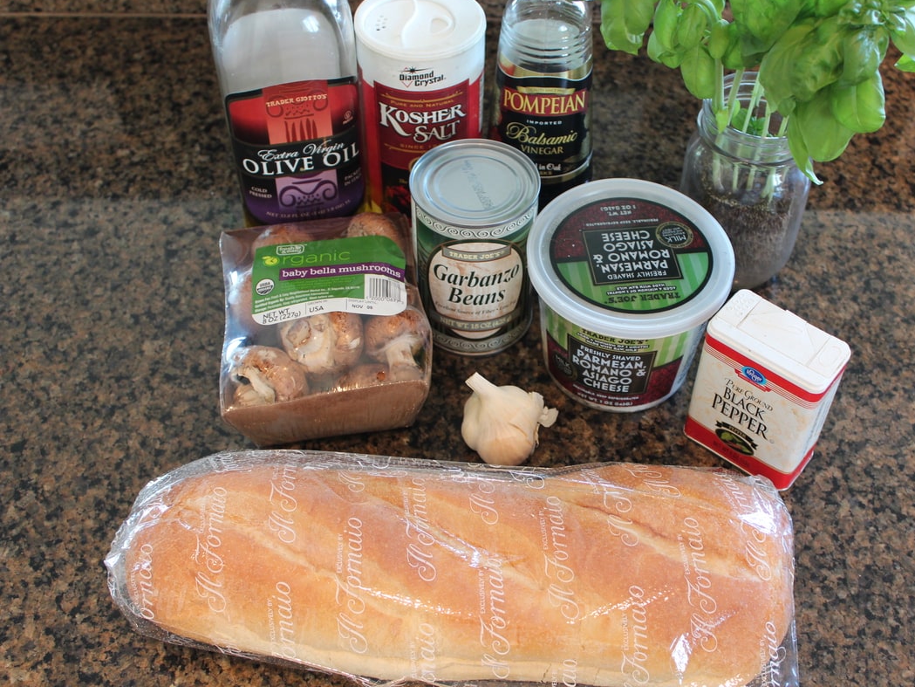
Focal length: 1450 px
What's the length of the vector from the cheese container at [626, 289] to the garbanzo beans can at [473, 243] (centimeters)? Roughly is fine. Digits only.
9
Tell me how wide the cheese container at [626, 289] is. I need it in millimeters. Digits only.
114
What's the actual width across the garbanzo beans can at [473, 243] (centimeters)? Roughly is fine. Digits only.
7
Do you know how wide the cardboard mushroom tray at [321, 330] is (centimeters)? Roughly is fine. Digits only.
12
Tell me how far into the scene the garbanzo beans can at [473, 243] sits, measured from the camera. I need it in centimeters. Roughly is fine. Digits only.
83
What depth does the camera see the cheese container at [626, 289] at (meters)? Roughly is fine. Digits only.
0.83
